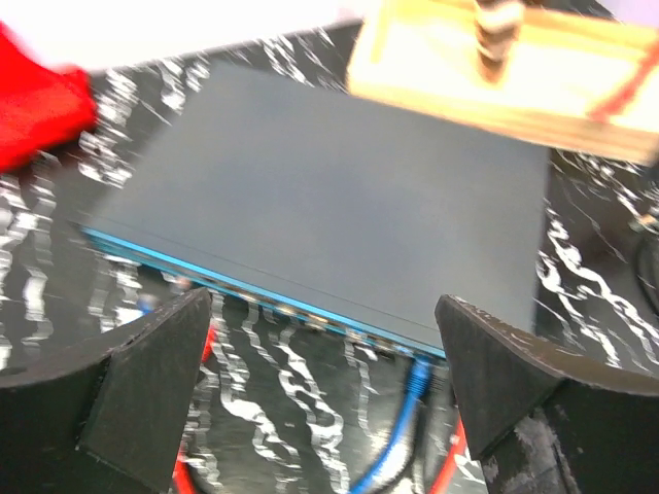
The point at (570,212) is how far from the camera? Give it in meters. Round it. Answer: 0.48 m
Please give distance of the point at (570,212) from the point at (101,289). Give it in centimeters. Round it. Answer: 54 cm
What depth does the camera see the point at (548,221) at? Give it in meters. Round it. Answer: 0.47 m
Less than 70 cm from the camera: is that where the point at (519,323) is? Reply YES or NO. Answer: YES
